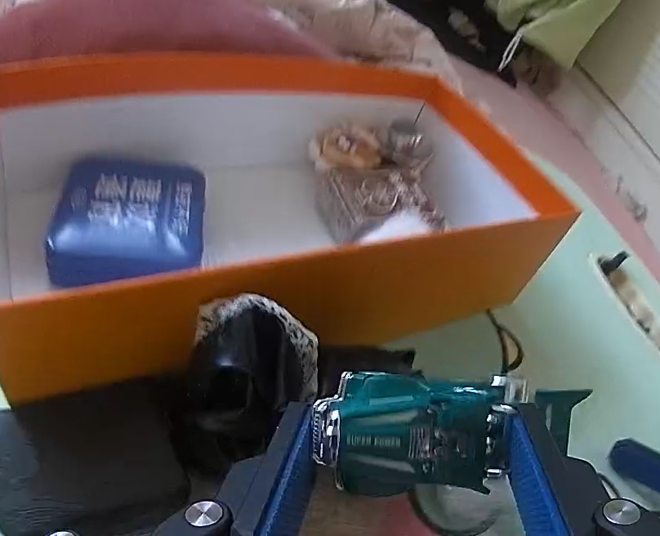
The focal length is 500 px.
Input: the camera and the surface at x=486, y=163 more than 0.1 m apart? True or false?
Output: true
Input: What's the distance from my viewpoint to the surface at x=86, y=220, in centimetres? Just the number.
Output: 17.7
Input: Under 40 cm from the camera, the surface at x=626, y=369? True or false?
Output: true
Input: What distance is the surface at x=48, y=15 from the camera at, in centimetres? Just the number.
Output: 27.1
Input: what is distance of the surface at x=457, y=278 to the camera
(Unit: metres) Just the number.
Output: 0.188
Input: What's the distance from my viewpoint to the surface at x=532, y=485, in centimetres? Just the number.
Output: 8.0
